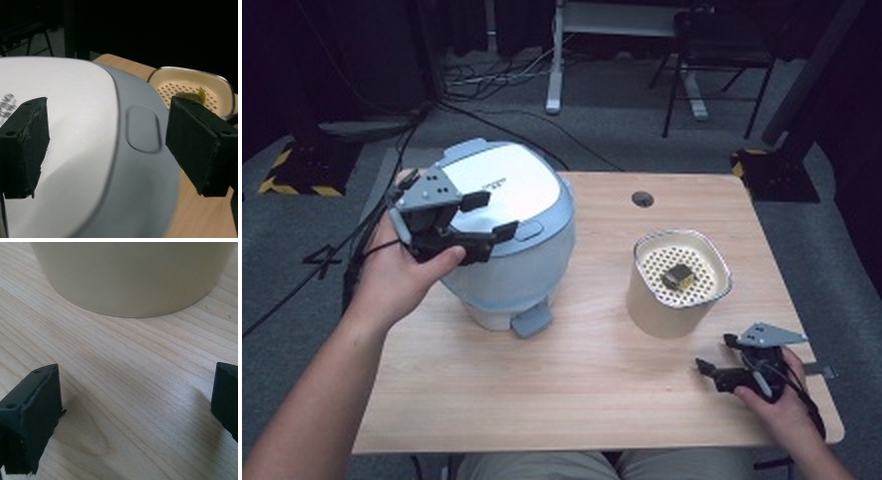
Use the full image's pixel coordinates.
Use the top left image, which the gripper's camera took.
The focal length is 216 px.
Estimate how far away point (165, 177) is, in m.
0.114
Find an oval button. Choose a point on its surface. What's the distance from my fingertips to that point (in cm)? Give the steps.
Where the fingertips would meet: at (113, 122), depth ~ 11.2 cm
Oval button: at (144, 129), depth ~ 13.5 cm
Ahead = object depth - fingertip depth = 13.5 - 11.2 = 2.3 cm
Right of the fingertips ~ 2.2 cm
Down from the fingertips ~ 0.4 cm
Distance = sqrt(ahead**2 + right**2 + down**2) = sqrt(2.3**2 + 2.2**2 + 0.4**2) = 3.2 cm
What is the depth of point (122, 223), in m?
0.094
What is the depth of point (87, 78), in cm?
17.9
